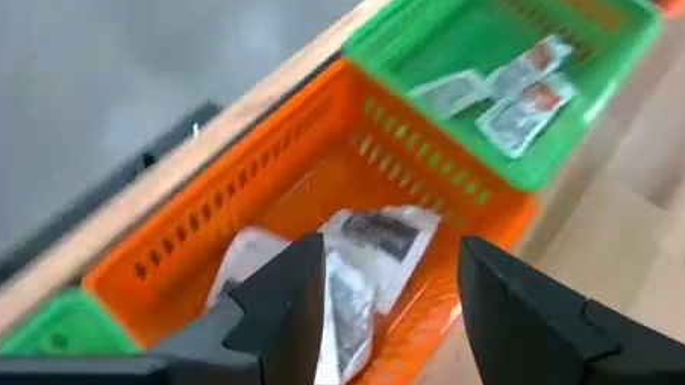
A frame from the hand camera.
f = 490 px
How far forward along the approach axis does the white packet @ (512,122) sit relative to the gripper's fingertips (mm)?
about 184 mm

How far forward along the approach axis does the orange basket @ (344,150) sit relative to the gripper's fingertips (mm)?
about 161 mm

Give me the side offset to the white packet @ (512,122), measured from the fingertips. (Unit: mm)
81 mm to the right

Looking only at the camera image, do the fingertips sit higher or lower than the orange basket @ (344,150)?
lower

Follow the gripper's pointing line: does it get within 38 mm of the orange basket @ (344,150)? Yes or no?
yes

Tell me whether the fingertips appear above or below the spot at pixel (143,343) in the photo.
above

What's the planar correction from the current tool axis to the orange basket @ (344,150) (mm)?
17 mm to the left, 22 mm down

